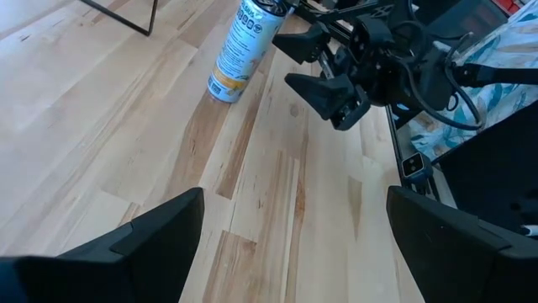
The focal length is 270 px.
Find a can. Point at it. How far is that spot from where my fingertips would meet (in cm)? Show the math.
Where the fingertips would meet: at (295, 201), depth ≈ 11.0 cm
Can: at (261, 16), depth ≈ 31.8 cm
Forward = object depth - fingertip depth = 31.8 - 11.0 = 20.8 cm
Right of the fingertips ≈ -2.1 cm
Down from the fingertips ≈ -18.0 cm
Total distance = √(forward² + right² + down²) = √(20.8² + (-2.1)² + (-18.0)²) = 27.6 cm
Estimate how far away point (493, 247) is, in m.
0.060
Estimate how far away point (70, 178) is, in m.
0.265
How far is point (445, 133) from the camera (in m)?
2.117
